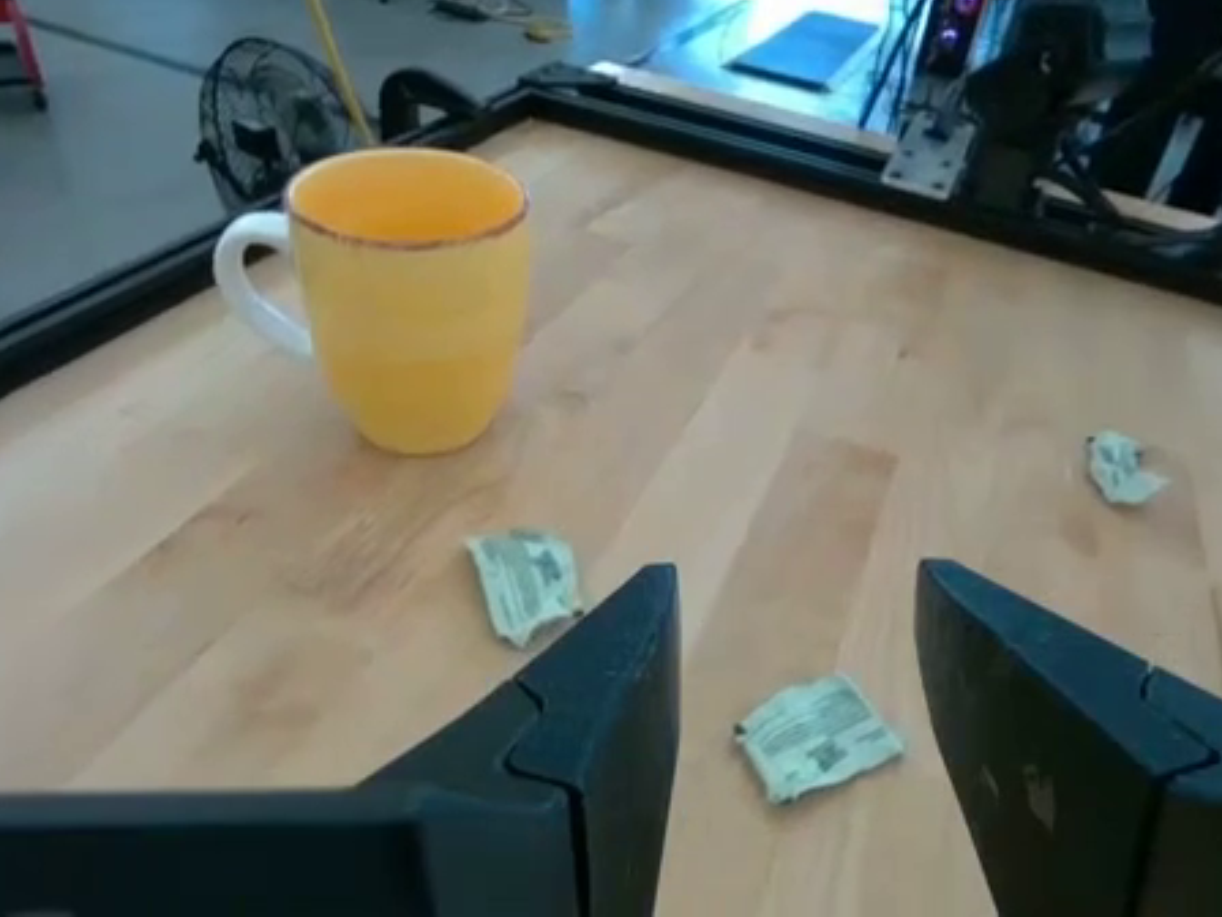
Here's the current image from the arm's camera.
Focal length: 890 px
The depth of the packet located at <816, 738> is 278 mm.
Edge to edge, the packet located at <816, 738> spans 34 mm.
